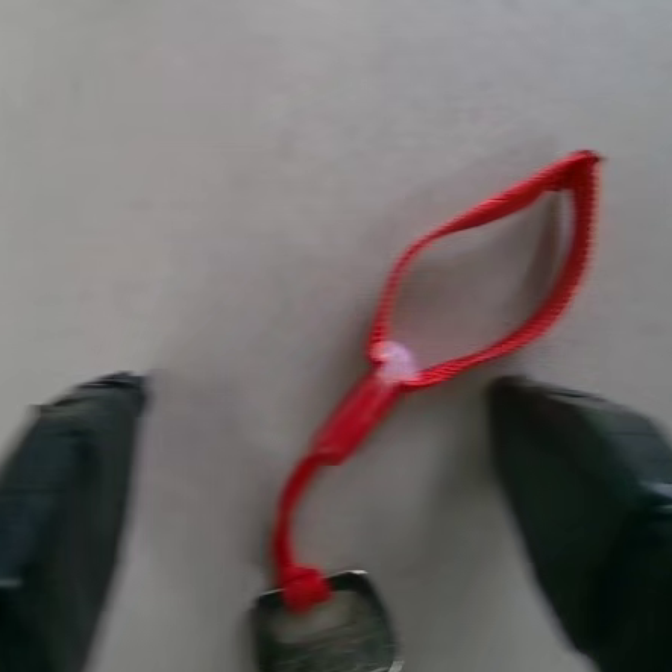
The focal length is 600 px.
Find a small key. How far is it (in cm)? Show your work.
Pixel: (331, 663)
Endpoints: (258, 665), (391, 630)
Span in pixels = sqrt((391 - 258)**2 + (665 - 630)**2) = 138 px
Actual span ~ 2.3 cm
Depth = focal length * actual span / span in pixels = 600 * 2.3 / 138 = 10.0 cm
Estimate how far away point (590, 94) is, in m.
0.109
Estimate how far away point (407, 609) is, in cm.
9.9
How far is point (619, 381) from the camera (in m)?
0.100
